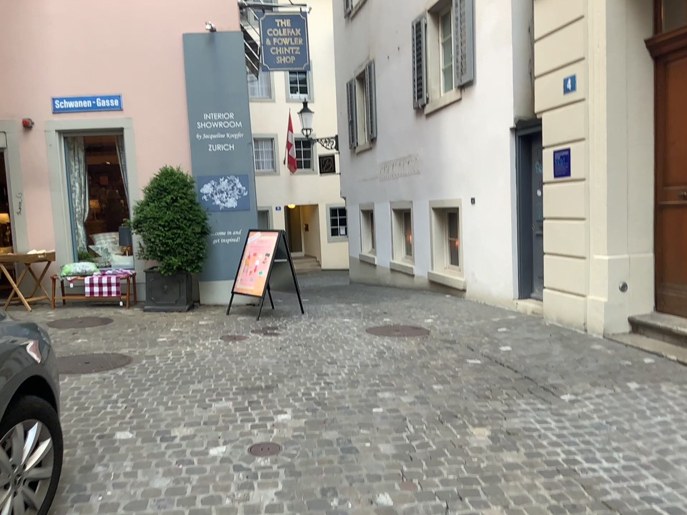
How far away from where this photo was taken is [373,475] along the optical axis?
2781 millimetres

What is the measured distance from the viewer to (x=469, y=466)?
287cm

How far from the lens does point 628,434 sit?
3.27 m

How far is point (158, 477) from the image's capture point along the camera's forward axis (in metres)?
2.72

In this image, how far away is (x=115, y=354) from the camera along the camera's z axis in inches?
187

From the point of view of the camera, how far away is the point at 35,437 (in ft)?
7.54

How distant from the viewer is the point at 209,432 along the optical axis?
10.6ft

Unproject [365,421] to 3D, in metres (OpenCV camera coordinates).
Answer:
(0.16, 0.98, 3.41)

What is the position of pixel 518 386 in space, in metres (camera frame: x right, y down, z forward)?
(1.28, 0.91, 4.05)

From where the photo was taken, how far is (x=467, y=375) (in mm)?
4289

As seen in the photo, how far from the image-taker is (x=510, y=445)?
3111mm

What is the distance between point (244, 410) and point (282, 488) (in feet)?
3.25

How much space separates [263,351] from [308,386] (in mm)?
998

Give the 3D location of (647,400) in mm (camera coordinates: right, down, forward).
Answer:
(2037, 936, 3764)
